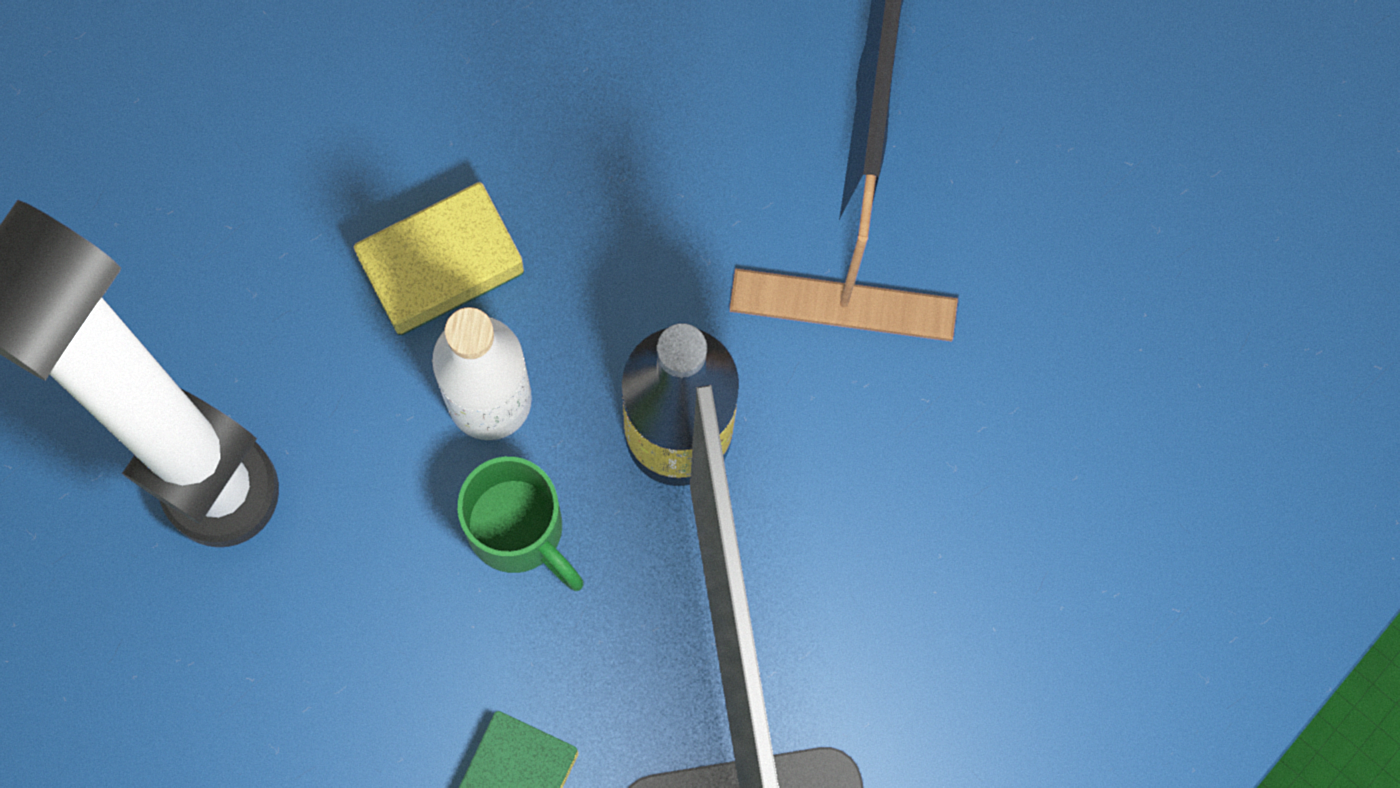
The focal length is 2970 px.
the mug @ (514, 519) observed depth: 209 cm
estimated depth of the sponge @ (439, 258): 209 cm
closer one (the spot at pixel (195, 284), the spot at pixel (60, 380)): the spot at pixel (60, 380)
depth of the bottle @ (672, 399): 188 cm
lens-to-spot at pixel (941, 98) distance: 216 cm
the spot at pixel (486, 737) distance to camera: 203 cm
